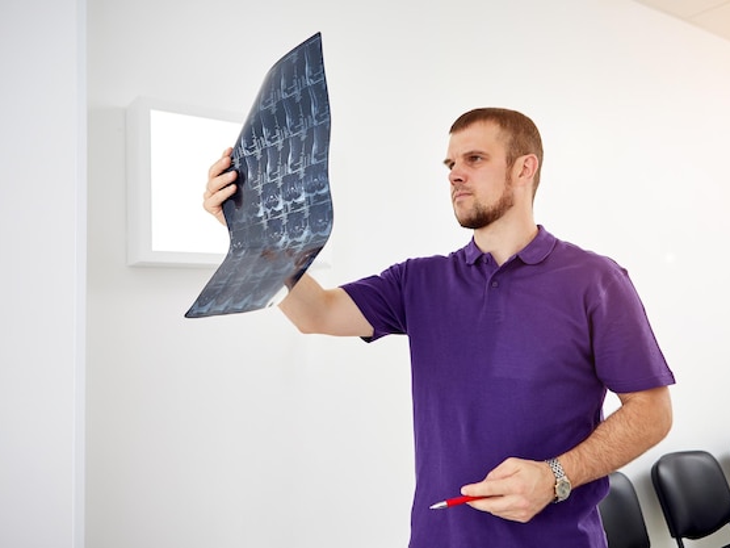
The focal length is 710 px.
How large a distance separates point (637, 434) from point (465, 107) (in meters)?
1.62

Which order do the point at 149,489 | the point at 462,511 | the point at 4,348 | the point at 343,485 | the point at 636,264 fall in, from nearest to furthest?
the point at 4,348, the point at 462,511, the point at 149,489, the point at 343,485, the point at 636,264

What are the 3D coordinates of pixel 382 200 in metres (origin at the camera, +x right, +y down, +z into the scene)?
(0.06, -0.26, 2.48)

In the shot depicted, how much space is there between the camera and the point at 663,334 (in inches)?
135

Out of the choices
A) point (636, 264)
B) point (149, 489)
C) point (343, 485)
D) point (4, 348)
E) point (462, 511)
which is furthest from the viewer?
point (636, 264)

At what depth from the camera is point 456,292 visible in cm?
166

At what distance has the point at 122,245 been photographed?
75.0 inches

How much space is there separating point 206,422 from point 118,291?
444mm

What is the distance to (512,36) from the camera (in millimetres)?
2942

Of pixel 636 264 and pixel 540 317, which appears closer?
pixel 540 317

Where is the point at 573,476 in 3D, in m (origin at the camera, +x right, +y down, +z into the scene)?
(0.41, 0.40, 1.38)

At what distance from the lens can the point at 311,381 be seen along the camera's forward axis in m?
2.24

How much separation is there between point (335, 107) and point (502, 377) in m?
1.22

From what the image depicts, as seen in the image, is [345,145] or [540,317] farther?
[345,145]

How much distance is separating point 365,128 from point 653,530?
7.96 feet

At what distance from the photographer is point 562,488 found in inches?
53.2

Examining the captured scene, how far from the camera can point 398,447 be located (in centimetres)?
246

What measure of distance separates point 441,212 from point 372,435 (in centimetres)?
87

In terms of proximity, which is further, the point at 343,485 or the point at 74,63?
the point at 343,485

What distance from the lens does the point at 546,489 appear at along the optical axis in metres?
1.32

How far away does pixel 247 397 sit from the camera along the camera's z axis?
2093mm

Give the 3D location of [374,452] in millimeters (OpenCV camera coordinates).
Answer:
(33, 605, 2392)

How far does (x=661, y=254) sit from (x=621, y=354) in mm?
2254
